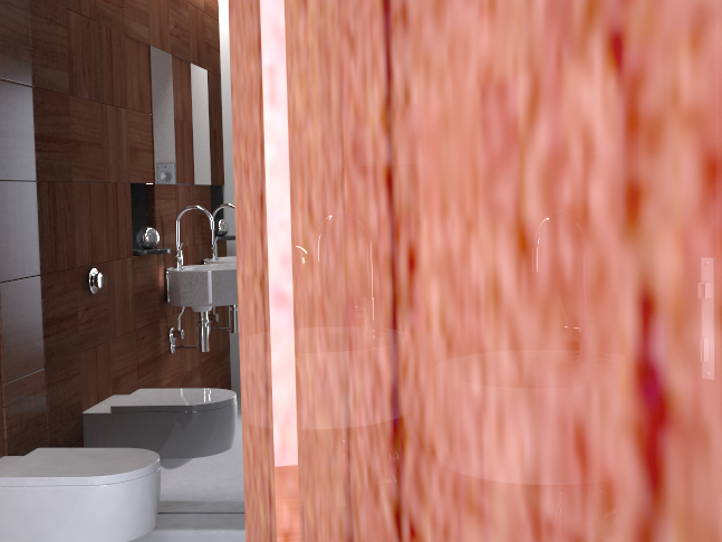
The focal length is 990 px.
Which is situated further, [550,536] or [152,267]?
[152,267]

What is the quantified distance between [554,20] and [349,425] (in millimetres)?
218

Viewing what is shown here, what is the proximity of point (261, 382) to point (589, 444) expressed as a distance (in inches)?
13.2

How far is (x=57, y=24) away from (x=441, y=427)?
10.9ft

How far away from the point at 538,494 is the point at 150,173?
3.22m

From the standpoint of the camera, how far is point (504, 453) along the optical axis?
0.27 m

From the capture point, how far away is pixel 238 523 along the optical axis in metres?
3.32

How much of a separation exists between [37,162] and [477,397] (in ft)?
11.0

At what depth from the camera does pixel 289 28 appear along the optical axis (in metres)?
0.48

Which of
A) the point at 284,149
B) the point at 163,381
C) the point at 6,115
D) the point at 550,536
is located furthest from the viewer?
the point at 163,381

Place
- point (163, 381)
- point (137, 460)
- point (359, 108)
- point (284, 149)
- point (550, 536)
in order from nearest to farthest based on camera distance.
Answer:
point (550, 536) → point (359, 108) → point (284, 149) → point (137, 460) → point (163, 381)

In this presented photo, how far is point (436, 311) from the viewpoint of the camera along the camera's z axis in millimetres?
310

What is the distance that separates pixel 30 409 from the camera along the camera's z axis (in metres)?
3.34

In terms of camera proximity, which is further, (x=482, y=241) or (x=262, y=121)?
(x=262, y=121)

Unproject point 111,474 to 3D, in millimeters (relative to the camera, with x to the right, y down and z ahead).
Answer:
(-698, 568, 2827)

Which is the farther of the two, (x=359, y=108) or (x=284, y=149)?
(x=284, y=149)

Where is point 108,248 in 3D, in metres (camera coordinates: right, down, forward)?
(-0.85, -0.08, 3.39)

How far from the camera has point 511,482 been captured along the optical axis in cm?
27

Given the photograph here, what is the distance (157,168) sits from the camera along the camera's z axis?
11.0 feet

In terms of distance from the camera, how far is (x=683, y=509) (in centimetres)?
19

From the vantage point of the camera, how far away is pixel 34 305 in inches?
133

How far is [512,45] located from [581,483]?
0.36 ft

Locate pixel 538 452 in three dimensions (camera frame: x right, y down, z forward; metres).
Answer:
(0.04, 0.05, 0.25)
